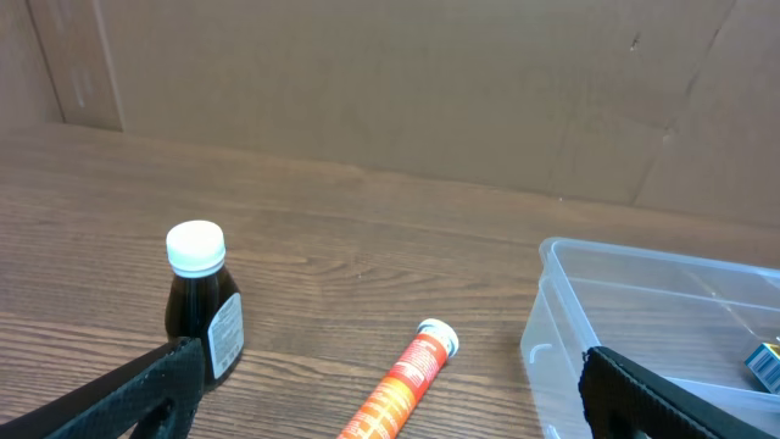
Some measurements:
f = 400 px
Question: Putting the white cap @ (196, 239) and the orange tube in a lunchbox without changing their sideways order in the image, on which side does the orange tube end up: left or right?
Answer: right

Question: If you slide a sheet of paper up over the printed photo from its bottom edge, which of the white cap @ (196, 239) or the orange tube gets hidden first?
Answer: the orange tube

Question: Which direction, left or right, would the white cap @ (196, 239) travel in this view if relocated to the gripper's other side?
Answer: right

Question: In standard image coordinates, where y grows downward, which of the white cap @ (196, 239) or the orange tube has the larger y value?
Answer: the orange tube

